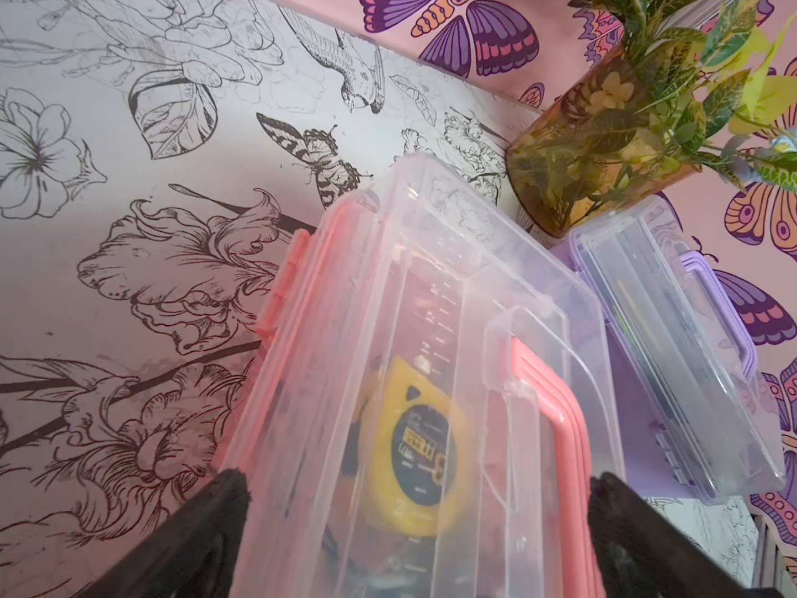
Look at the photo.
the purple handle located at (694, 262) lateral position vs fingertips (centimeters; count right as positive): 27.5
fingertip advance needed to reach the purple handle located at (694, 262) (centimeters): 27.9
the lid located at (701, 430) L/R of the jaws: right
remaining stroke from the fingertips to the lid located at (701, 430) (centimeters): 16.8
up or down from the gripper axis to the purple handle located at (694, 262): down
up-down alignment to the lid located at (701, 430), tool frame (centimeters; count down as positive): 16.3
